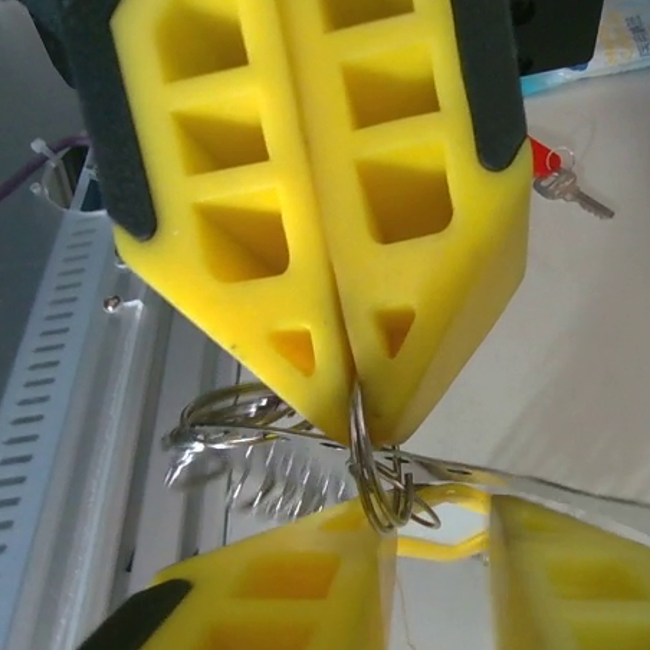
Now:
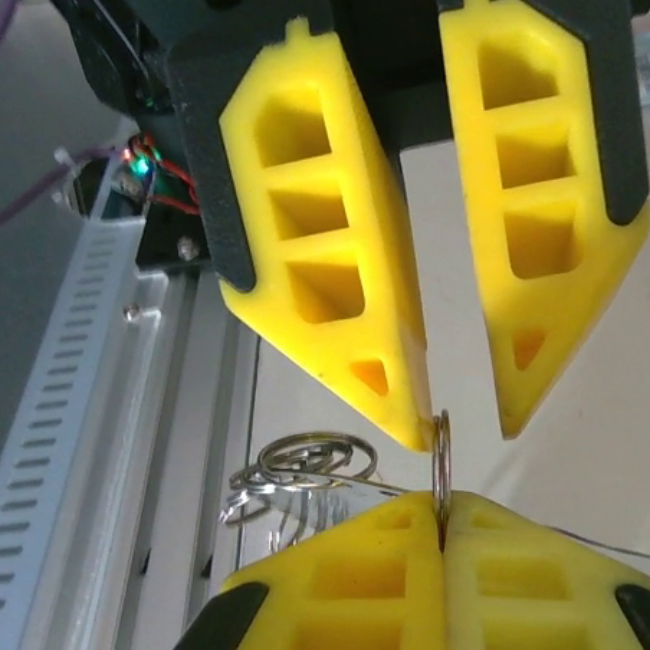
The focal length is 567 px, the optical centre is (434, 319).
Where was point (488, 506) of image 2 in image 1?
on the gripper
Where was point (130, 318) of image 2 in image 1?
[111, 309]
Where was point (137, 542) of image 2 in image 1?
[121, 538]
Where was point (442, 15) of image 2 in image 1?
out of view
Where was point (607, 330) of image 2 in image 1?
[601, 304]
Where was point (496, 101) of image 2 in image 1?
moved
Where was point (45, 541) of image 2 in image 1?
[29, 539]
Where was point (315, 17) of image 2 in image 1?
moved
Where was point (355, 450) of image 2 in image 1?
hidden
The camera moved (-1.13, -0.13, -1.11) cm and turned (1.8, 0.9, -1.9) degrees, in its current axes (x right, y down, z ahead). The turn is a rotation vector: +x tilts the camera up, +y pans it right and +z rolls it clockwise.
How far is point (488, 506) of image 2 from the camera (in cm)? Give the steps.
Match in image 1: it moves with the camera, so can't triangulate
Depth ≈ 8.4 cm
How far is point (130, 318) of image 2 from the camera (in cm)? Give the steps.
Match in image 1: (111, 309)
Lens distortion: small
With the camera's turn undone = (111, 309) rotated by (-1.8, -0.9, 1.9) degrees = (99, 316)
Disparity in x = 99 - 130 = -31 px
Pixels from centre = 99 - 434 = -335 px
Depth = (focal length * move right - pixels from centre * move ahead) / disparity = (567 * (-1.13) - (-335) * (-1.11)) / (-31) = (-640.71 - 371.85) / (-31) = -1012.56 / (-31) = 32.7 cm
